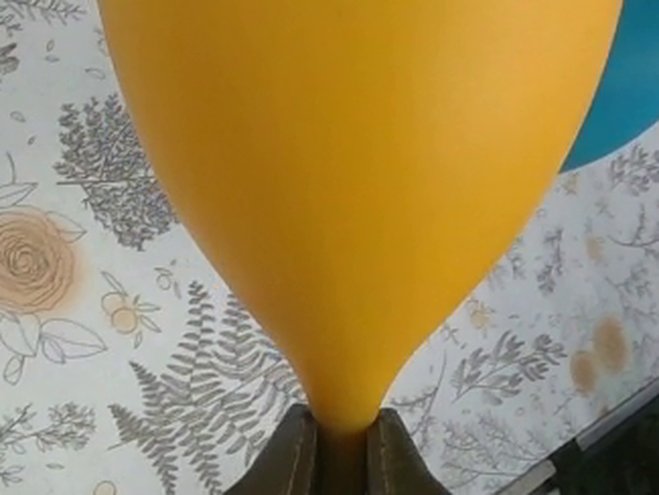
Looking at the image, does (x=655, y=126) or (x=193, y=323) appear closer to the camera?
(x=193, y=323)

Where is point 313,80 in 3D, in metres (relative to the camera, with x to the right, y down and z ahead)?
(-0.002, -0.020, 0.097)

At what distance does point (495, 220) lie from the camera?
0.12m

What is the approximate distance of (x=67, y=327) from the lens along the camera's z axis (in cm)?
29.7

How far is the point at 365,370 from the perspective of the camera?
12.0 cm

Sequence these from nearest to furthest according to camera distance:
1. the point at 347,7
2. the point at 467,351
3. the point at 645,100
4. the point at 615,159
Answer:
the point at 347,7
the point at 645,100
the point at 467,351
the point at 615,159

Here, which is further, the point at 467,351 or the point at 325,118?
the point at 467,351

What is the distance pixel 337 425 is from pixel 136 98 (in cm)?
5.9

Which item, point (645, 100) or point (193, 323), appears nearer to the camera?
point (645, 100)

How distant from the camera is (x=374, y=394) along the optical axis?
4.93 inches

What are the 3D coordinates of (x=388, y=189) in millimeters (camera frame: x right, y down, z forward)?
(8, -7, 104)

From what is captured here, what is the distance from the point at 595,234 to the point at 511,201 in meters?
0.46

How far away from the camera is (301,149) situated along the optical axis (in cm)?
10.1

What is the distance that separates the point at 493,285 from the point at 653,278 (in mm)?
191

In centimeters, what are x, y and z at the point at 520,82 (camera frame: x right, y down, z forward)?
(2.5, -2.1, 10.5)

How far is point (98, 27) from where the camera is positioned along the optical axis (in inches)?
13.24

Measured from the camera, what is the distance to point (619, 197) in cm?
57.5

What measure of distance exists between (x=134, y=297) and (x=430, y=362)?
16.8 cm

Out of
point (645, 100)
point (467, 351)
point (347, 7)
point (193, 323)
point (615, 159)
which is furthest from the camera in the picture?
point (615, 159)

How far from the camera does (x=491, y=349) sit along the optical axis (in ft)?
1.47

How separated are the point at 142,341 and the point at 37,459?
6.1 centimetres

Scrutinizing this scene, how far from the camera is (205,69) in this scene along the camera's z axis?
10.0 cm

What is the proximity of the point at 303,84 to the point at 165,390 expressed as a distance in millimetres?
239
